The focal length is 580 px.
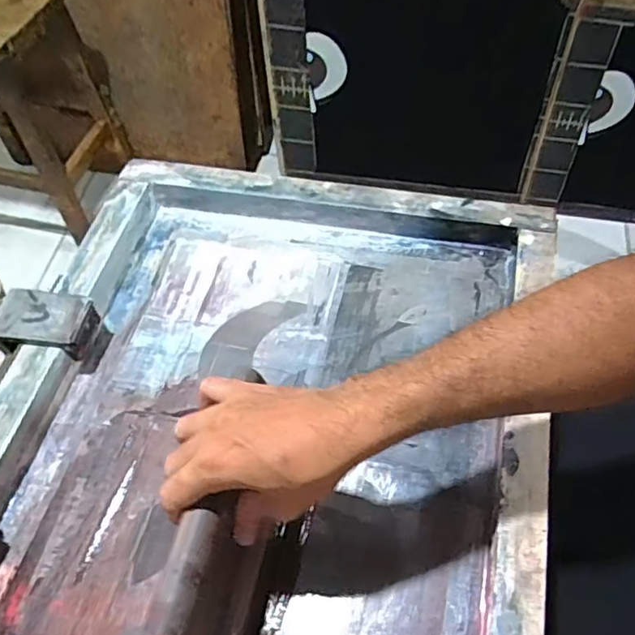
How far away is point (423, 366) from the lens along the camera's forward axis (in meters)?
0.347

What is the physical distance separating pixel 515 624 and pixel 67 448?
0.400m

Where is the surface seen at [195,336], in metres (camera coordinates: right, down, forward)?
(-0.115, 0.023, 0.597)

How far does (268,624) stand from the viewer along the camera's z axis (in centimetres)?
41.9

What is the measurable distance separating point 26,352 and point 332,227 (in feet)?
1.058

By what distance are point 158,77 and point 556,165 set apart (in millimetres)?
1089

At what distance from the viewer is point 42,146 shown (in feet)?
5.037

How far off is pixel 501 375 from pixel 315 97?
57.08 inches

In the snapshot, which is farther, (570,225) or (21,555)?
(570,225)

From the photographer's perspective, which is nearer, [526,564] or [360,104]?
[526,564]

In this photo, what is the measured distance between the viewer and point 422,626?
1.320 feet

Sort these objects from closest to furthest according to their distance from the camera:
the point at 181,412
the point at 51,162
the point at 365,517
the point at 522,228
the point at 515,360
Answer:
1. the point at 515,360
2. the point at 365,517
3. the point at 181,412
4. the point at 522,228
5. the point at 51,162

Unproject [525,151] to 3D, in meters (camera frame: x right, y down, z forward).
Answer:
(0.627, -0.482, 1.752)

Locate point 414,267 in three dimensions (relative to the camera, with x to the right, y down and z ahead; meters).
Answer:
(0.108, -0.050, 0.628)

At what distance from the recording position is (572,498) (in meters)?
0.486

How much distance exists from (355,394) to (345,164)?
1.567 meters

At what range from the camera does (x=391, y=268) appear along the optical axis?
62.8cm

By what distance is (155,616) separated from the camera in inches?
13.02

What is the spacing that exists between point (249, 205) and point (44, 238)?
1.342 meters

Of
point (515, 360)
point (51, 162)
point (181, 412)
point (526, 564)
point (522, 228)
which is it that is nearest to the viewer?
point (515, 360)

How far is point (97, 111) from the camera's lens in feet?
5.590

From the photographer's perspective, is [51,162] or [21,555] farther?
[51,162]

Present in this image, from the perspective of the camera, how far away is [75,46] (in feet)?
5.182
